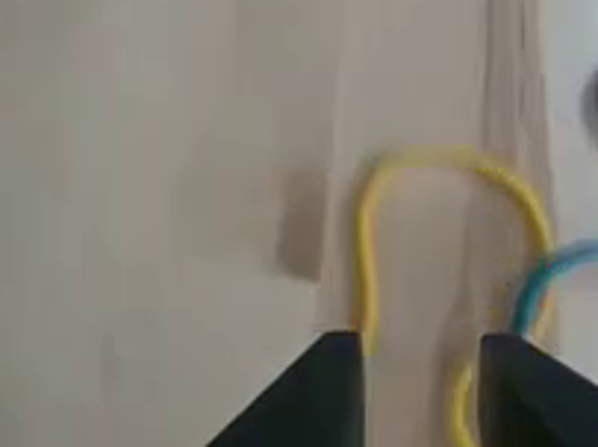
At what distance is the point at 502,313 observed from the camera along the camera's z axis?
195 mm

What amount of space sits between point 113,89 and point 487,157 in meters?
0.079

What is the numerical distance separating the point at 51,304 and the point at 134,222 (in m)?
0.020

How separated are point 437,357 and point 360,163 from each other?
0.134ft

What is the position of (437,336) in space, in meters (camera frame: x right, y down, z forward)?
(0.027, 0.022, 0.188)

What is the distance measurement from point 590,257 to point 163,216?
0.312ft

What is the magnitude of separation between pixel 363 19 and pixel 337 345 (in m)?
0.107

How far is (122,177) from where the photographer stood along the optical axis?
169mm

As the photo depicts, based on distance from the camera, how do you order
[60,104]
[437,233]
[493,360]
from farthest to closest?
1. [437,233]
2. [60,104]
3. [493,360]

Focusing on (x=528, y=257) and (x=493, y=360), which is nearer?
(x=493, y=360)

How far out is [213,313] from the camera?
17.0 centimetres

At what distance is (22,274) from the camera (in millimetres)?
159

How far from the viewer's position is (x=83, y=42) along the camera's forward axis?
171 mm

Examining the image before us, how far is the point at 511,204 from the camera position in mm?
202

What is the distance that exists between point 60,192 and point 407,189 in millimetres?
68

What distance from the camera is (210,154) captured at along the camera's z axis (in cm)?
17.6

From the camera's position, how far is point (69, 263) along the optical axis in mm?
162

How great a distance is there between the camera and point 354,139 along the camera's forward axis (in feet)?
0.621

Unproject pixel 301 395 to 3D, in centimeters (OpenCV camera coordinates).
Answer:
(0.0, 1.6, 8.9)

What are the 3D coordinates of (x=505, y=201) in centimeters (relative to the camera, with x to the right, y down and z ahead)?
(4.4, -0.5, 20.1)

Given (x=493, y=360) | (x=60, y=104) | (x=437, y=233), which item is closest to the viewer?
(x=493, y=360)

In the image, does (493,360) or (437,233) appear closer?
(493,360)

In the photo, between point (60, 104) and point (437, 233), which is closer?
point (60, 104)
